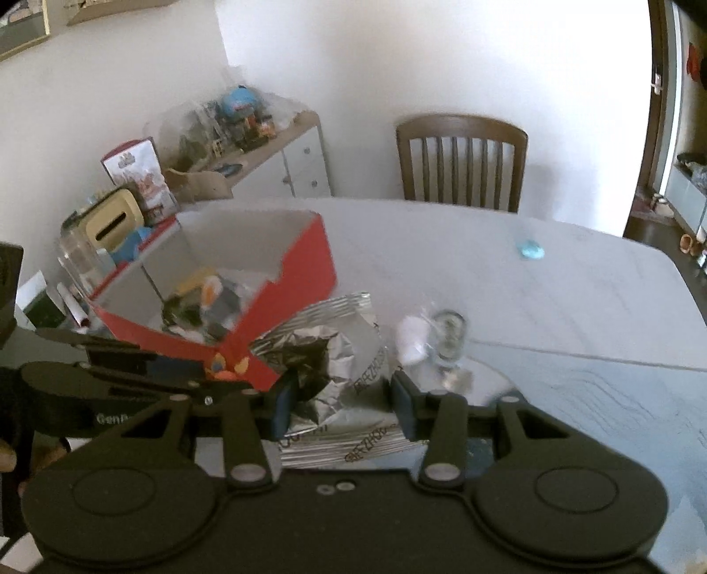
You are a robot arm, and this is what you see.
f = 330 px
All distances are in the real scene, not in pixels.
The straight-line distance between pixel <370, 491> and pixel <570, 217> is 138.5 centimeters.
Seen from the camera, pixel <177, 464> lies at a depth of 5.4 centimeters.
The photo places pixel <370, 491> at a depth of 5.3 centimeters.
